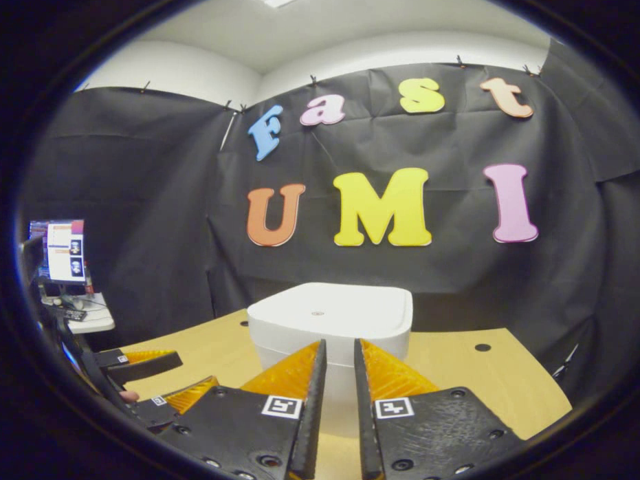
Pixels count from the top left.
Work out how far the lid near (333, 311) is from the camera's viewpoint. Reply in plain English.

From the viewpoint of this photo, the lid near (333, 311) is 24.1 centimetres away.

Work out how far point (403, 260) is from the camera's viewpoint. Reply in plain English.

From the viewpoint of this photo, point (403, 260) is 70.0 centimetres away.

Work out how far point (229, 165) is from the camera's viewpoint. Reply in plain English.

From the viewpoint of this photo, point (229, 165) is 113.5 centimetres away.

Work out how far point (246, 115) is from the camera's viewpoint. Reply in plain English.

From the viewpoint of this photo, point (246, 115) is 118.5 centimetres away.

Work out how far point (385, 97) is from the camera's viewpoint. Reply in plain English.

From the viewpoint of this photo, point (385, 97) is 75.2 centimetres away.

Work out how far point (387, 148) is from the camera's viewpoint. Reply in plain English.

From the viewpoint of this photo, point (387, 148) is 74.1 centimetres away.

